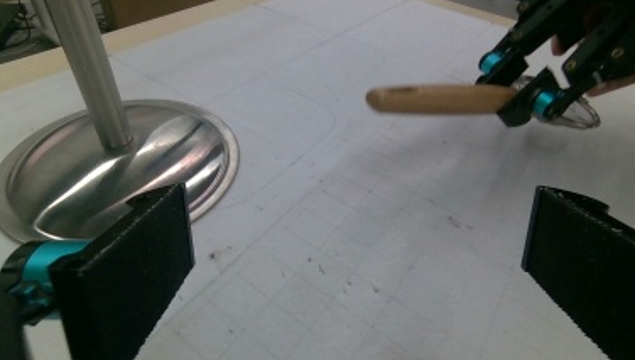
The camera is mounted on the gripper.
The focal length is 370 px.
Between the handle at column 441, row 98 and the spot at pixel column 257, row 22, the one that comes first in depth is the handle at column 441, row 98.
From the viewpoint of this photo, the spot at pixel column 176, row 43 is 38cm away.
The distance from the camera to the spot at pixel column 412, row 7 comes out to 52cm.
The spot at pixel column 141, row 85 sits 31cm from the camera.
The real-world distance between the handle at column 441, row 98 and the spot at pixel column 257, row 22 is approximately 29cm.
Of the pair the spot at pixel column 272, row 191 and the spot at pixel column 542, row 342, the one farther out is the spot at pixel column 272, row 191.
